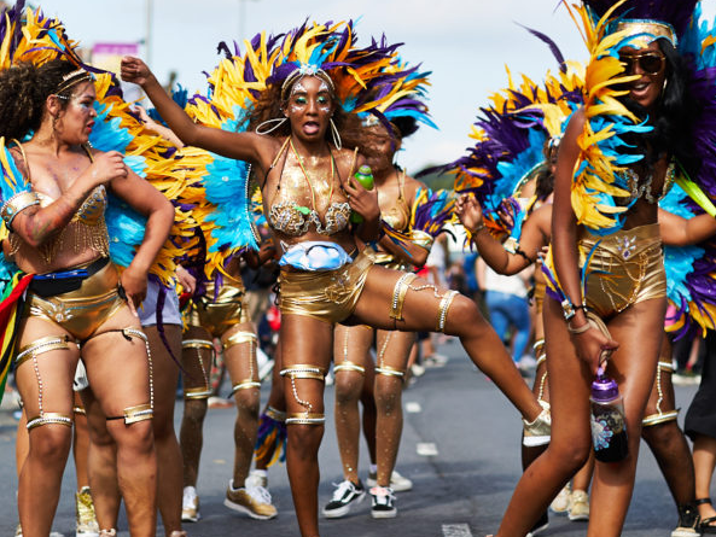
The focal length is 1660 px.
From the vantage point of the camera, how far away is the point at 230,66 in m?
7.96

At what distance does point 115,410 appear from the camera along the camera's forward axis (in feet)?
21.3

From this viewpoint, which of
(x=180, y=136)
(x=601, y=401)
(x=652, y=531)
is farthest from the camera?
(x=652, y=531)

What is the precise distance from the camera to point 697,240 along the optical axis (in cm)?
701

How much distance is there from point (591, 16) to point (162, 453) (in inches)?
107

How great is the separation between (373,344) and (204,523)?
161cm

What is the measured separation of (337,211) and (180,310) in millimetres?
1502

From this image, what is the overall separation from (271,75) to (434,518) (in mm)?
2568

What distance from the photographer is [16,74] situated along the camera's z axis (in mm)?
6781

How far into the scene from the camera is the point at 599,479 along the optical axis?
5.78 meters

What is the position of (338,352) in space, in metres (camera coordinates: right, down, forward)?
(-0.10, 0.45, 8.90)

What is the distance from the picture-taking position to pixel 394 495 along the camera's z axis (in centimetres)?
943

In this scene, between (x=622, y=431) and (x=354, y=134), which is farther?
(x=354, y=134)

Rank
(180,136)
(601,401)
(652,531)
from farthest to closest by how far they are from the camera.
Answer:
(652,531)
(180,136)
(601,401)

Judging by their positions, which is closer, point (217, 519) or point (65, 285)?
point (65, 285)

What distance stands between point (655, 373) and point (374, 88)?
240cm

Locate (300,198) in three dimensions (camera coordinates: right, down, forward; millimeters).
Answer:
(-244, -295, 7009)

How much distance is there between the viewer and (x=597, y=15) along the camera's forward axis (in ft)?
20.0

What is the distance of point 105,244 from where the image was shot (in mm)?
6693

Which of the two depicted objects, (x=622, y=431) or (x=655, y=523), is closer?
(x=622, y=431)

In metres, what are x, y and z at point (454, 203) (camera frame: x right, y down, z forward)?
(0.50, -0.34, 8.69)

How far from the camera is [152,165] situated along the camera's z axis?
7.34 m

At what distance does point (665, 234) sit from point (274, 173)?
1.69 metres
